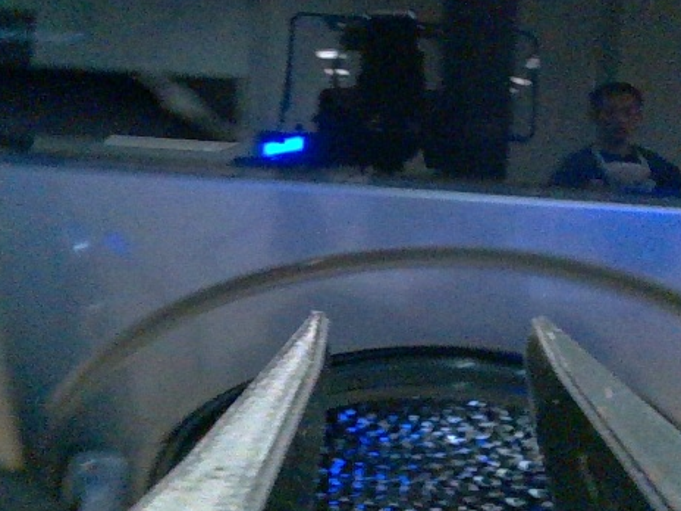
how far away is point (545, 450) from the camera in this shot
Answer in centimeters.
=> 8.9 centimeters.
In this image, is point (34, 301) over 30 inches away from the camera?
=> No.
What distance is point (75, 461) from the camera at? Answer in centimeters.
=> 34.9 centimeters.
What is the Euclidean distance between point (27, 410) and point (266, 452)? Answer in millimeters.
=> 317 millimeters.
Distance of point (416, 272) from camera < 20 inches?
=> Yes.
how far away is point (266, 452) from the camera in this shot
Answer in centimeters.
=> 6.9 centimeters.
